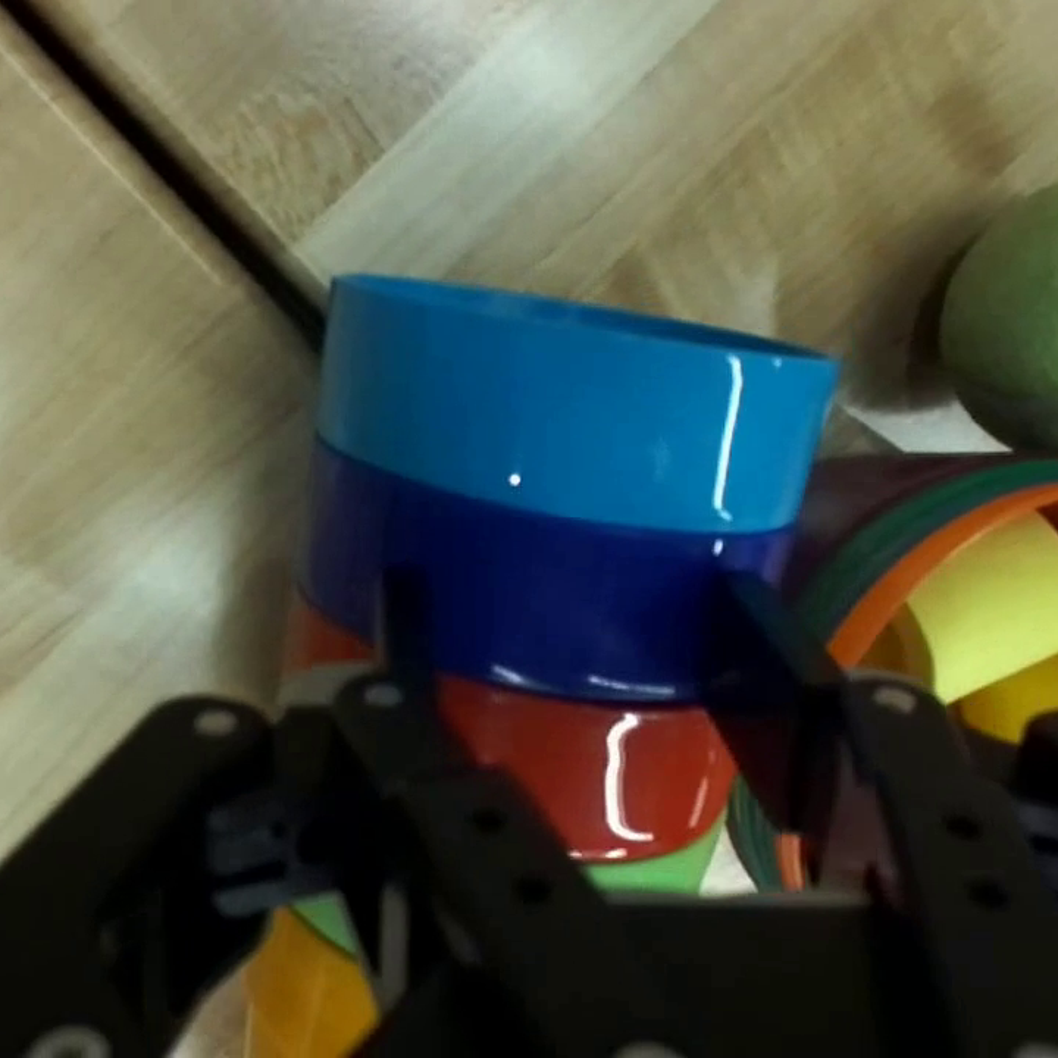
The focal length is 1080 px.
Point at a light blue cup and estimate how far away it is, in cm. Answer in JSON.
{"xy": [562, 409], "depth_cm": 15.2}
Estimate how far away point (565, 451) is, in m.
0.153
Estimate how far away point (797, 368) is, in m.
0.160
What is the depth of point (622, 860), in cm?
17.3
